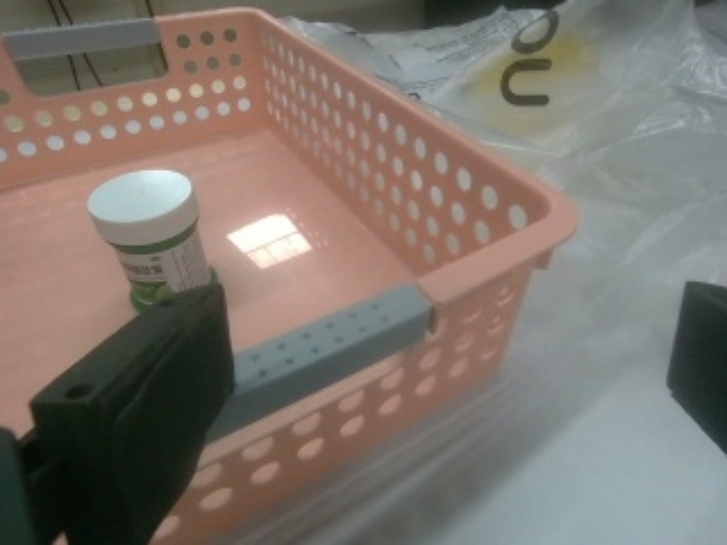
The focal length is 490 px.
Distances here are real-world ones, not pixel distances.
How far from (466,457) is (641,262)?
0.517 ft

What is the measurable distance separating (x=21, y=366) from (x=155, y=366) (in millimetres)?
191

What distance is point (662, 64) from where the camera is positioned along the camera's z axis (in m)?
0.35

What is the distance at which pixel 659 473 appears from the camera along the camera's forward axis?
6.77 inches

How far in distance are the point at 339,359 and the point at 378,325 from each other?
0.01 meters

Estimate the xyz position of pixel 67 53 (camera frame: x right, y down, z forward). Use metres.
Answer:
(-0.173, -0.129, 0.301)

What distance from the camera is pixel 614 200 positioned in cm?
30.2

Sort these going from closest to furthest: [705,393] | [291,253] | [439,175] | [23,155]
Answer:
1. [705,393]
2. [439,175]
3. [291,253]
4. [23,155]

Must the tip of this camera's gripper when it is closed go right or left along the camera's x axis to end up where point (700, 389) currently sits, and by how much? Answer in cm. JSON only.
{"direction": "right", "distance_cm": 4.0}

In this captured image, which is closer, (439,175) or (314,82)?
(439,175)

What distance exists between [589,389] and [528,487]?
54 mm

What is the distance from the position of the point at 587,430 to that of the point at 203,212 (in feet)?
0.77

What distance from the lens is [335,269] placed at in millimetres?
258

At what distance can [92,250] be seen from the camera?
10.75 inches

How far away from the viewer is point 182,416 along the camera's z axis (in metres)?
0.07

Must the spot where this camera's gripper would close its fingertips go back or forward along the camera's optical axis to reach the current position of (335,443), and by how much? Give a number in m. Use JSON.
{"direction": "forward", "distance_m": 0.053}

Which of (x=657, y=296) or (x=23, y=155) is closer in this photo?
(x=657, y=296)

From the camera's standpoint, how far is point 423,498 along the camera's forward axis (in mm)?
170

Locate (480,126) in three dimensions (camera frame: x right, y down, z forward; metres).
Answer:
(0.088, -0.110, 0.365)

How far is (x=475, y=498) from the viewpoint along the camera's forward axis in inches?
6.66

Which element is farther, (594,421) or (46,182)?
(46,182)

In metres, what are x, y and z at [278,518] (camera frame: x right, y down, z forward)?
(-0.028, 0.083, 0.167)

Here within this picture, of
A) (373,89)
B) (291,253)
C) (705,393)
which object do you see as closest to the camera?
(705,393)

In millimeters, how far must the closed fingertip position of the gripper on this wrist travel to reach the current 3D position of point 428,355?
52

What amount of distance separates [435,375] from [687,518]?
100 millimetres

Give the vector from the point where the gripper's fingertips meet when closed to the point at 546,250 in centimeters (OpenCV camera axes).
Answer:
(3.5, -1.4, 2.8)

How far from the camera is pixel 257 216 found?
0.29 meters
